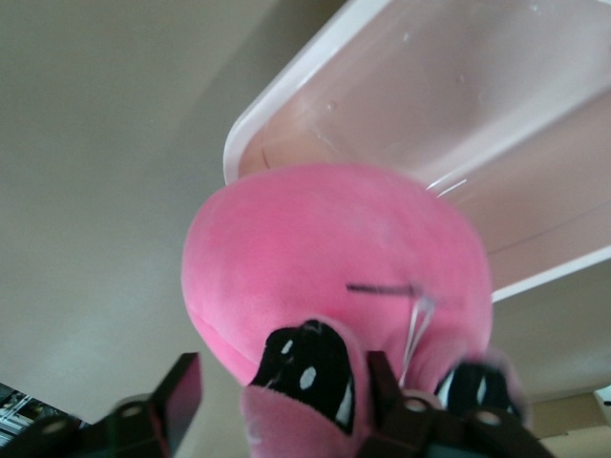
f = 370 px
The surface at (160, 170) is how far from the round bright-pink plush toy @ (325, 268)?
13.3 inches
